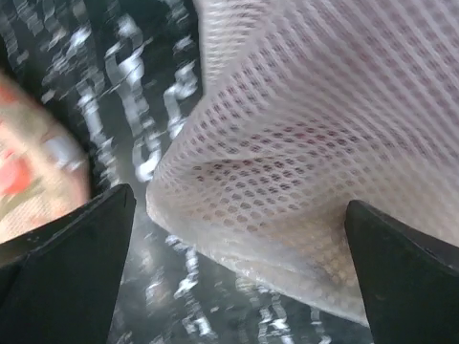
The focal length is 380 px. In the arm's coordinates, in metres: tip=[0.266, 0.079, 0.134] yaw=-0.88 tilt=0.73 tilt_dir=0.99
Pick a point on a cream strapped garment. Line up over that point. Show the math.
Cream strapped garment: pixel (374, 53)
Spot straight below the gripper: (236, 207)
Gap right in the picture ≈ 0.050 m
Gap up in the picture ≈ 0.059 m
Picture right, in the arm's axes = (cos(yaw), sin(yaw)) = (cos(-0.88), sin(-0.88)) = (0.637, -0.771)
Picture up, in the arm's axes = (-sin(yaw), cos(yaw)) = (0.771, 0.637)
Move = gap right * picture right + gap up * picture up = 0.050 * (0.637, -0.771) + 0.059 * (0.771, 0.637) = (0.077, -0.001) m
Target = tip + move = (0.266, 0.079) + (0.077, -0.001) = (0.343, 0.078) m
Length of the move = sqrt(0.077^2 + (-0.001)^2) = 0.077 m
Lined up before moving (within 0.02 m)? 0.077 >= 0.02, so no
